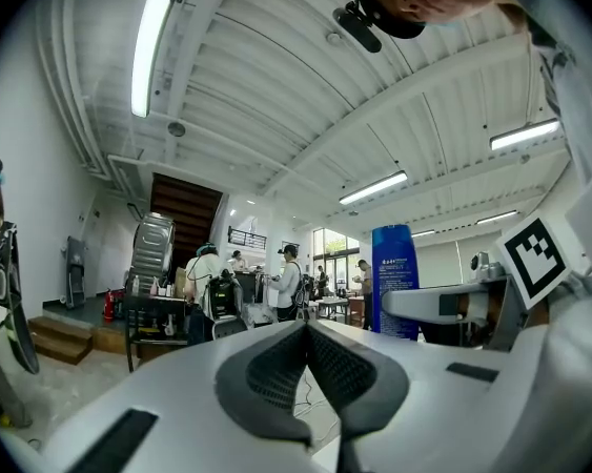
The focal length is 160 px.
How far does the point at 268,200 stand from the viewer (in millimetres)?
3096

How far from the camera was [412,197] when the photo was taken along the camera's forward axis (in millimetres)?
2542

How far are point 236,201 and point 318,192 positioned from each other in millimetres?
1636

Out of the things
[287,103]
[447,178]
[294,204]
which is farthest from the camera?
[294,204]

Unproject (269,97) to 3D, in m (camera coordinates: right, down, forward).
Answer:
(-0.294, -1.478, 1.372)

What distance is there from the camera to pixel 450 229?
11.784 feet

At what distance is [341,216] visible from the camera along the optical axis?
3.844 metres

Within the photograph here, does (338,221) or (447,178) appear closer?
(447,178)

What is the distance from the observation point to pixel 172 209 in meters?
2.802

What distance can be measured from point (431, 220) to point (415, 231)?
58.2 cm

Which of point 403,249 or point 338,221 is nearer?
point 403,249

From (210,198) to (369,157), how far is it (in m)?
2.954

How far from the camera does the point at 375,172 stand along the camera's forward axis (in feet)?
7.827

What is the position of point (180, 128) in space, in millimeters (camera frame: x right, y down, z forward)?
(-1206, -1123, 1273)

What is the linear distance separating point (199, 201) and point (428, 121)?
151.77 inches

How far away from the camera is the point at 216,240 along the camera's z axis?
2.842 meters

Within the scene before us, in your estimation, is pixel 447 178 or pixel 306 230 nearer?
pixel 447 178

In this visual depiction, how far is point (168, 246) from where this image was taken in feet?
6.847

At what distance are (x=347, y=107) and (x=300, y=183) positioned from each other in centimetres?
156.6

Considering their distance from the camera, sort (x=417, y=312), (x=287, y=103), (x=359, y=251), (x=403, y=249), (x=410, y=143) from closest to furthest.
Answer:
(x=417, y=312) < (x=403, y=249) < (x=287, y=103) < (x=410, y=143) < (x=359, y=251)

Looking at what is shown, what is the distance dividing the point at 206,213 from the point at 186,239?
0.773 meters

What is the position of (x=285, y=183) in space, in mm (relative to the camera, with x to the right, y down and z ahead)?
(-200, -991, 2880)

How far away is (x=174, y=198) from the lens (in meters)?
2.711
